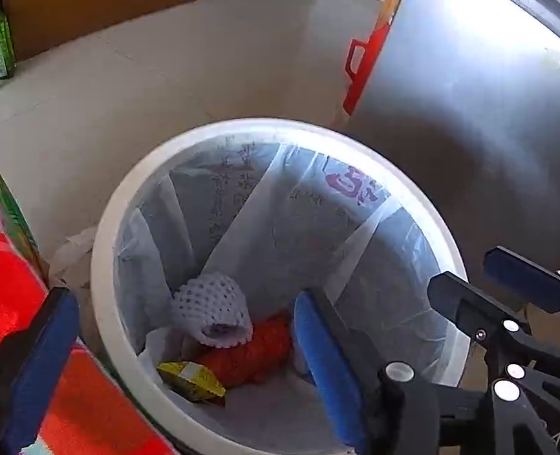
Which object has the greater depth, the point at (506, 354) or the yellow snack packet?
the yellow snack packet
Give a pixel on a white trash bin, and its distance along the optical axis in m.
(115, 215), 0.212 meters
